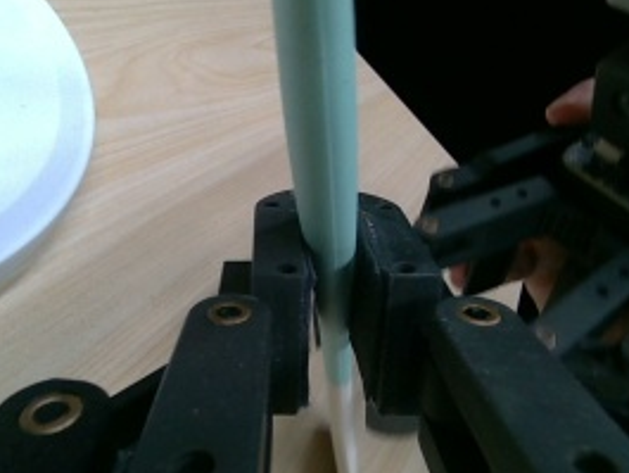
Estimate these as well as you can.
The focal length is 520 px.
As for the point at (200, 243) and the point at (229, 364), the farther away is the point at (200, 243).
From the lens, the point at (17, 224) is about 15.5 centimeters away.
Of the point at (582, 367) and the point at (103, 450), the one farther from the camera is the point at (582, 367).
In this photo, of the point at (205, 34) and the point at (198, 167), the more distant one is the point at (205, 34).
